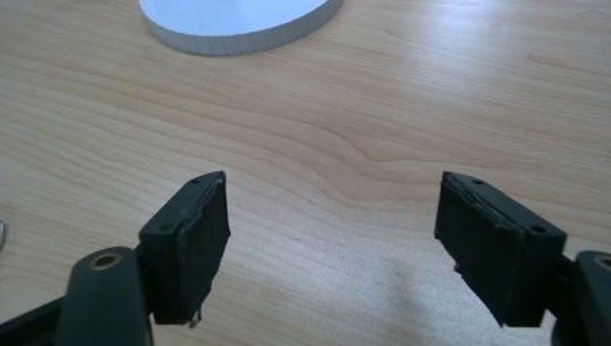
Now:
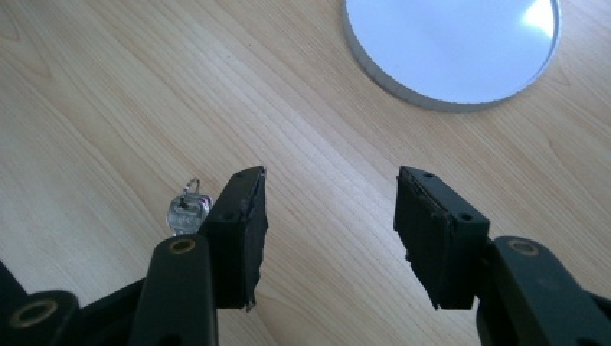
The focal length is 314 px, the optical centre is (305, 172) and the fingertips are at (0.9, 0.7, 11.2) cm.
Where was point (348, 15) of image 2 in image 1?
[146, 16]
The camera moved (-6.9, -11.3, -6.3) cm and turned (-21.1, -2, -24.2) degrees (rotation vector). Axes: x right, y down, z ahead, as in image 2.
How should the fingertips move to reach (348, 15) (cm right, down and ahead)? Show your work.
Same point in image 1: (146, 16)
Lens distortion: small
Corrected for the turn = (146, 16) rotated by (21.1, 2, 24.2) degrees = (238, -242)
Parallax in y = -242 − 15 = -257 px
Pixels from centre = -242 − 172 = -414 px
Depth = (focal length × move down − pixels from centre × move ahead) / parallax = (314 × (-11.3) − (-414) × (-6.3)) / (-257) = (-3548.2 − 2608.2) / (-257) = -6156.4 / (-257) = 24.0 cm
Right of the camera = (x − centre x) × depth / focal length = (348 − 305) × 24.0 / 314 = 3.3 cm
Down from the camera = (y − centre y) × depth / focal length = (15 − 172) × 24.0 / 314 = -12.0 cm
From the fingertips = (right, down, depth) − fingertips = (3.3, -12.0, 24.0) − (0.9, 0.7, 11.2) = (2.4, -12.7, 12.8) cm
If I closed now, would that point be between the fingertips? no
